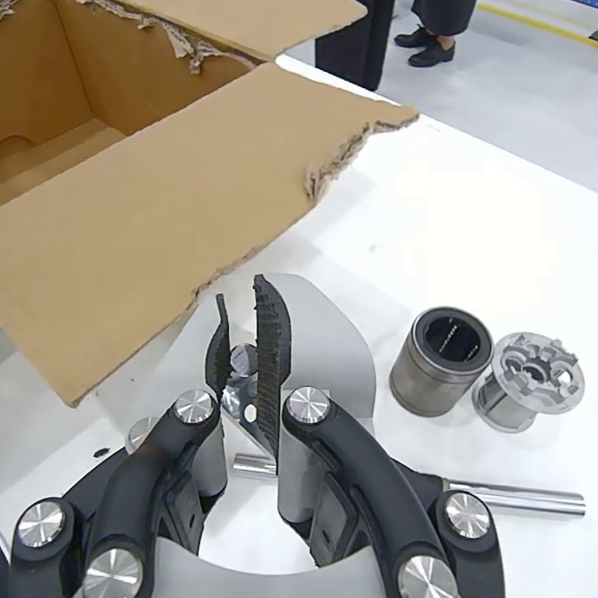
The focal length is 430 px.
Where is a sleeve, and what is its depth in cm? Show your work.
Pixel: (439, 360)
Edges: (406, 336), (470, 386)
Apparent span = sqrt((470 - 406)**2 + (386 - 336)**2) = 81 px
Actual span ~ 4.9 cm
Distance = focal length * actual span / apparent span = 430 * 4.9 / 81 = 26.0 cm
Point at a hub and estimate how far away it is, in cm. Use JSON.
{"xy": [526, 379], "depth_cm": 26.0}
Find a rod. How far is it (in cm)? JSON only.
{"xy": [518, 499], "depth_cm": 26.3}
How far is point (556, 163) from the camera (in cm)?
155.6
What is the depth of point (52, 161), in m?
0.480
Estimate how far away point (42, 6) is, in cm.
41.8
